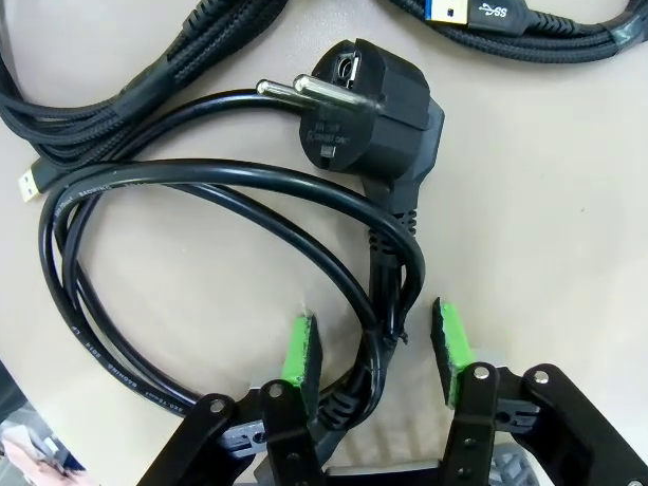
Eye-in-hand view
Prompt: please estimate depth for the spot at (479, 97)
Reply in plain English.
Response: The image puts the spot at (479, 97) at a depth of 12.1 cm.

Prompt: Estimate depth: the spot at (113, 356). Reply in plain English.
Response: Relative to the camera, the spot at (113, 356) sits at a depth of 17.2 cm.

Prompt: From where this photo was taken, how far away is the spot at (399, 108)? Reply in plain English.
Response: The camera sees the spot at (399, 108) at a depth of 9.4 cm.

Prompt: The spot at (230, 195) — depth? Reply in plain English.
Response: Along the camera's viewing axis, the spot at (230, 195) is 12.1 cm out.

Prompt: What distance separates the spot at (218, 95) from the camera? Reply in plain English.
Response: The spot at (218, 95) lies at roughly 11.8 cm from the camera.

